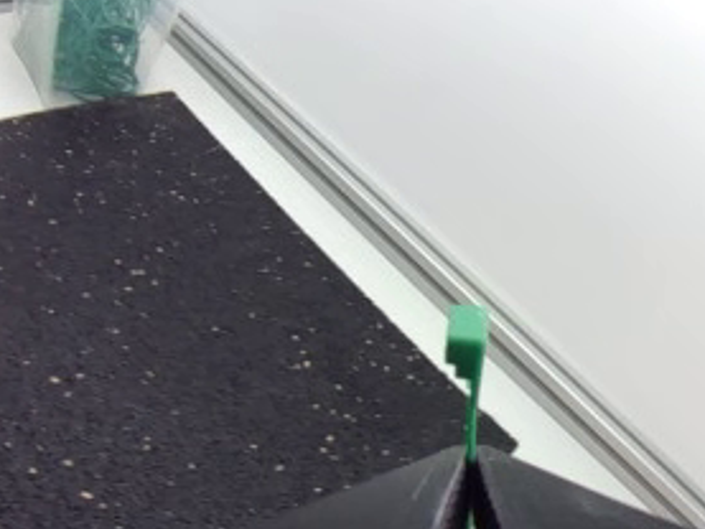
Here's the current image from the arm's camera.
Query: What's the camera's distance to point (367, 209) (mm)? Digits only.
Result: 659
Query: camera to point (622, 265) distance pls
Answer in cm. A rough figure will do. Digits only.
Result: 52
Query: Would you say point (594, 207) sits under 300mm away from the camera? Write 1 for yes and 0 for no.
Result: 0
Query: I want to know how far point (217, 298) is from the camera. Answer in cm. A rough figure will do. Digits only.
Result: 49
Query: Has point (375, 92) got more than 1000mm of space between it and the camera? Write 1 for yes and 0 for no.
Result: 0
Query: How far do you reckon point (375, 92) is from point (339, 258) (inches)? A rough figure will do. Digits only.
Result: 8
